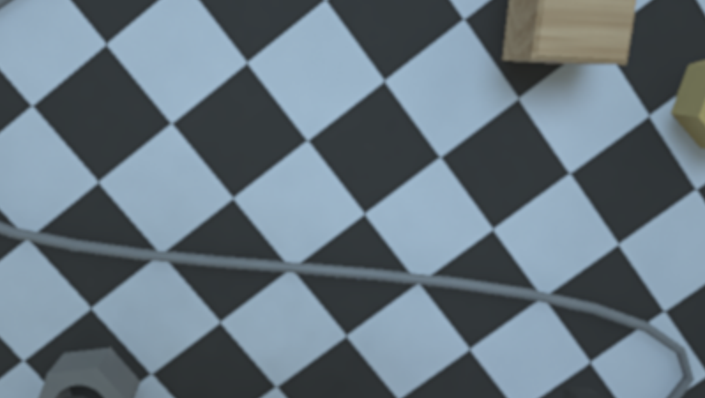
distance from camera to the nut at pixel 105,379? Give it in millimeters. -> 224 mm
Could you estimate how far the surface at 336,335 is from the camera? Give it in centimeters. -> 24.6 cm
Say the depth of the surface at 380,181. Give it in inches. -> 9.2 in
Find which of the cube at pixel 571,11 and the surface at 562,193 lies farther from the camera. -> the surface at 562,193
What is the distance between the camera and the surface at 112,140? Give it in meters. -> 0.223 m
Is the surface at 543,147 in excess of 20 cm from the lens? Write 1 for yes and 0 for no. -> 1
